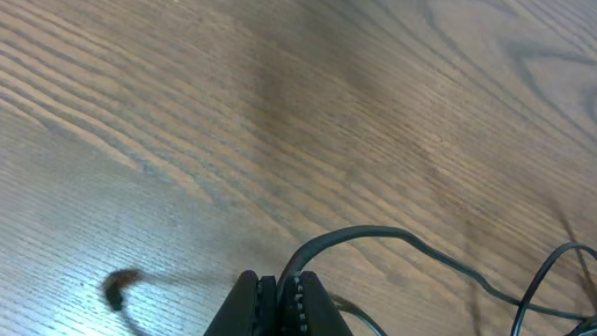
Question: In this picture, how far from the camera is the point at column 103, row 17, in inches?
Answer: 11.2 in.

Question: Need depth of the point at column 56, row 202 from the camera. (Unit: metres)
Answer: 0.270 m.

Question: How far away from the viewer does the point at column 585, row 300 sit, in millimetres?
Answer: 377 mm.

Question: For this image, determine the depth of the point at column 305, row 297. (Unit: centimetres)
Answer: 7.9 cm.

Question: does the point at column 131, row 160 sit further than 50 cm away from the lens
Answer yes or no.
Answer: No.

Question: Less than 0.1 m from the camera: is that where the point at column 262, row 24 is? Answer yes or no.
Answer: No.

